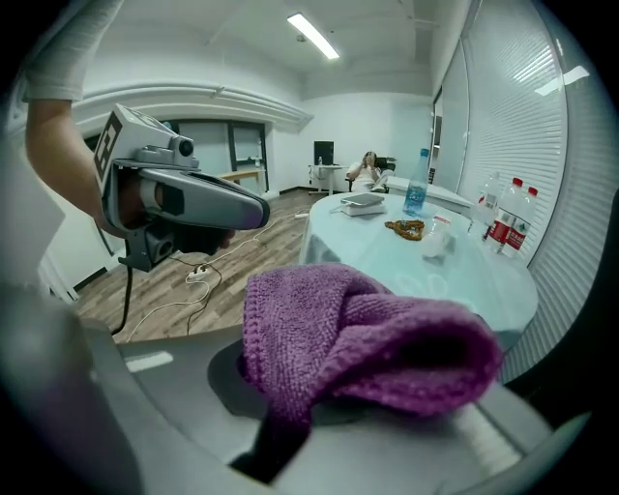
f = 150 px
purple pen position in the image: Not visible
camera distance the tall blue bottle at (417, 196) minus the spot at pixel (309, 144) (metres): -3.1
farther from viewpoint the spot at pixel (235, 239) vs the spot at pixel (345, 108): spot at pixel (345, 108)
